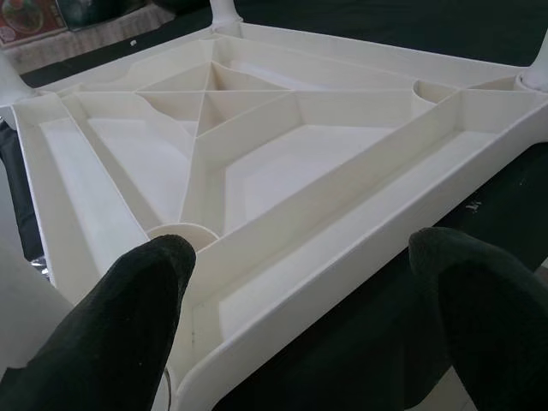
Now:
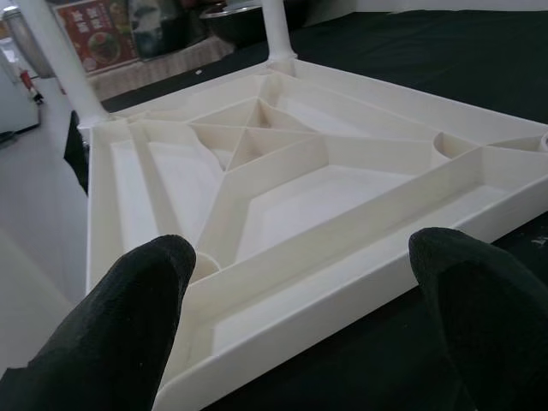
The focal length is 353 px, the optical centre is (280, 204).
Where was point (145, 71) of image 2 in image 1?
[75, 42]
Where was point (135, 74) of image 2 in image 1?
[64, 45]
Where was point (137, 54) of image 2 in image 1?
[64, 23]
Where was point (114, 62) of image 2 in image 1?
[37, 31]
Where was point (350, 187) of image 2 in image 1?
[330, 145]
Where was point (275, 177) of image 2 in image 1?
[247, 140]
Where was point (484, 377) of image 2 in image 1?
on the gripper
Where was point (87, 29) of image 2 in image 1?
out of view
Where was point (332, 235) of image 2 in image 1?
[325, 191]
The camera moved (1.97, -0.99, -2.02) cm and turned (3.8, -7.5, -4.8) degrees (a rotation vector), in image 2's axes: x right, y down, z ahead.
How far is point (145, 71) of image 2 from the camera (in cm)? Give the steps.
Match in image 1: (75, 42)
Lens distortion: small
Corrected for the turn = (75, 42) rotated by (-3.8, 7.5, 4.8) degrees = (149, 65)
Shift in y = 65 - 71 = -6 px, too small to triangulate
Estimated depth: about 106.8 cm
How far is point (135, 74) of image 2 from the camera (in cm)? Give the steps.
Match in image 1: (64, 45)
Lens distortion: small
Corrected for the turn = (64, 45) rotated by (-3.8, 7.5, 4.8) degrees = (139, 67)
Shift in y = 67 - 74 = -7 px, too small to triangulate
Estimated depth: about 106.1 cm
